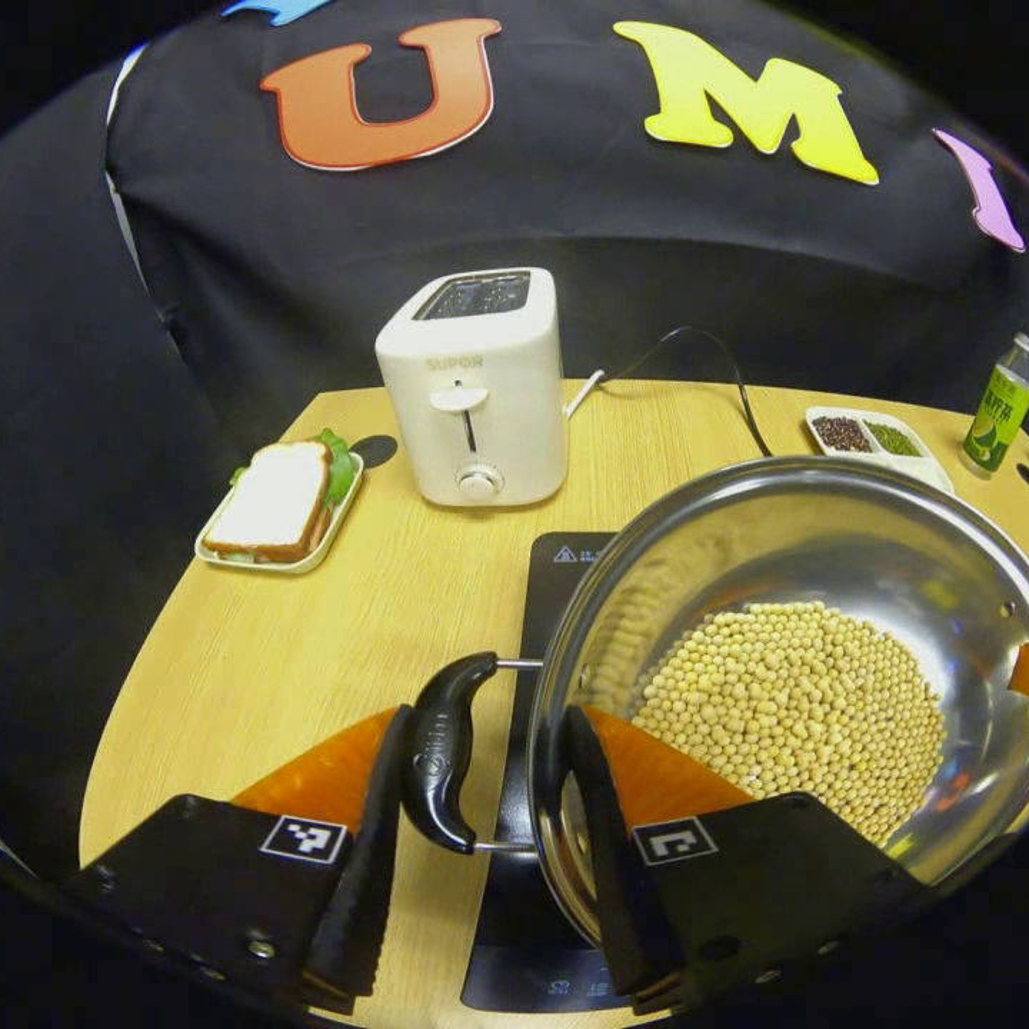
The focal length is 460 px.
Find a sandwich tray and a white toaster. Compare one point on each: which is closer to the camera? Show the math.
Sandwich tray: pixel (302, 566), depth ≈ 30.0 cm
White toaster: pixel (468, 345), depth ≈ 25.0 cm
Depths: 25.0 < 30.0
Closer to the camera: white toaster
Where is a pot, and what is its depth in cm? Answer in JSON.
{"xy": [778, 530], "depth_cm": 19.3}
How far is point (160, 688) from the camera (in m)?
0.235
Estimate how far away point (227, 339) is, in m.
0.512
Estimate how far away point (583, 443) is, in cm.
41.1
